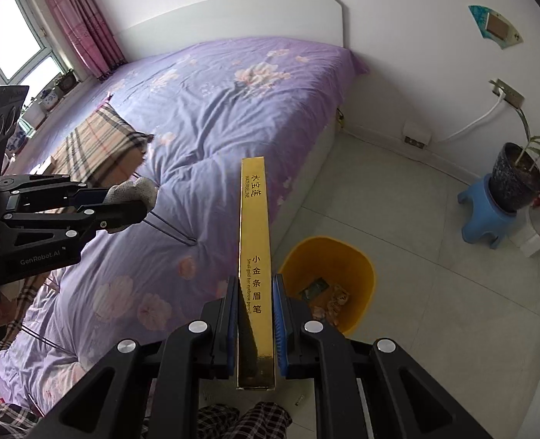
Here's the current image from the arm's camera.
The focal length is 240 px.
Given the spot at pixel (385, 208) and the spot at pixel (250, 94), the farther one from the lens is the spot at pixel (385, 208).
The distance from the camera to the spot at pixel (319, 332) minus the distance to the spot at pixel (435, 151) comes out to -86.6 centimeters.
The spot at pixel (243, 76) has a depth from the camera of 77.5 centimeters.
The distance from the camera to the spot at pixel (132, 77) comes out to 120.2 centimeters.
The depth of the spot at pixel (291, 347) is 6.9 centimeters.
